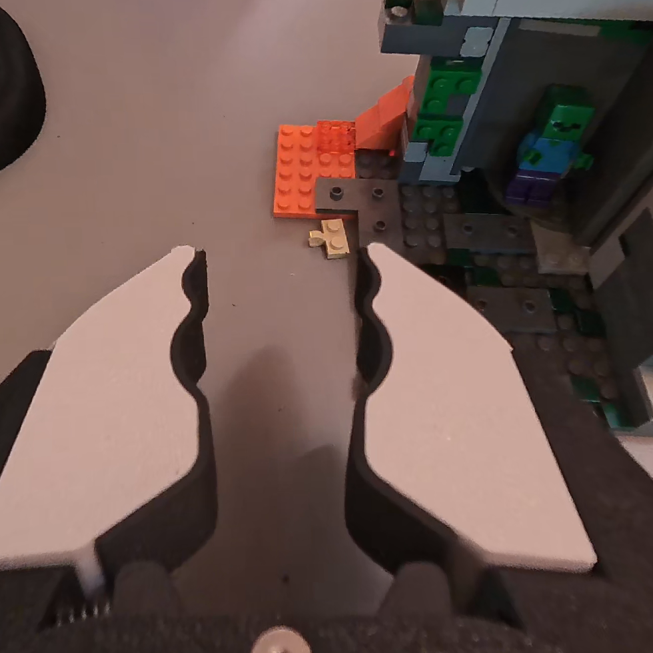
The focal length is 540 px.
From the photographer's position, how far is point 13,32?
0.23 m

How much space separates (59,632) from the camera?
52mm

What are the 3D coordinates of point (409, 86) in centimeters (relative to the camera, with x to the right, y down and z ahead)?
(3.1, -9.3, 20.3)

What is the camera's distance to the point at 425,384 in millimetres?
89

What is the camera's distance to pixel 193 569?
15.0 cm

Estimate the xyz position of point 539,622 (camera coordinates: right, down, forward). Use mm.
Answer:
(22, 31, 61)

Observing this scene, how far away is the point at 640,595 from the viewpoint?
0.06m

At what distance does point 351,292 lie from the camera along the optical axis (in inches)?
7.61

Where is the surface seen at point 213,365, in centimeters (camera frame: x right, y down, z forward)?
(-3.9, 1.2, 17.7)

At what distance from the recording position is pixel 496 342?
0.323 feet

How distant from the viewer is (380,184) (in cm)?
20.9

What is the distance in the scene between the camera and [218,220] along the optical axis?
0.20m
